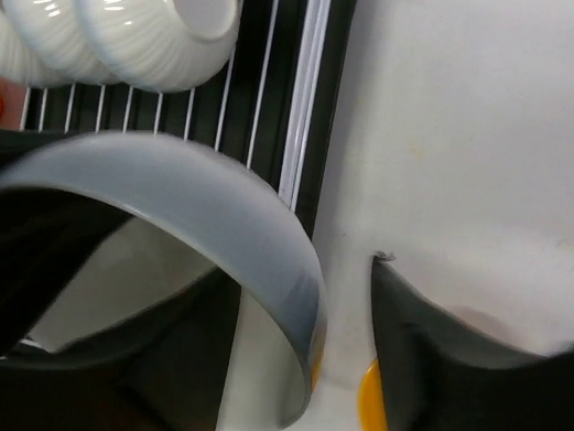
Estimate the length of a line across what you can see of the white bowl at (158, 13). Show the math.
True size ≈ 10.2 cm
Edge pixels: (80, 22), (238, 22)
Apparent size = 238 - 80 = 158 px
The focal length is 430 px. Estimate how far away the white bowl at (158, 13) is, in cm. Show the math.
Depth = focal length * true size / apparent size = 430 * 10.2 / 158 = 27.8 cm
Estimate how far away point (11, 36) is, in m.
0.31
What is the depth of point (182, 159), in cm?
11.1
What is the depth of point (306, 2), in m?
0.34
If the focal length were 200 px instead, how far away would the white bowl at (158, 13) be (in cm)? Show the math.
Depth = focal length * true size / apparent size = 200 * 10.2 / 158 = 12.9 cm
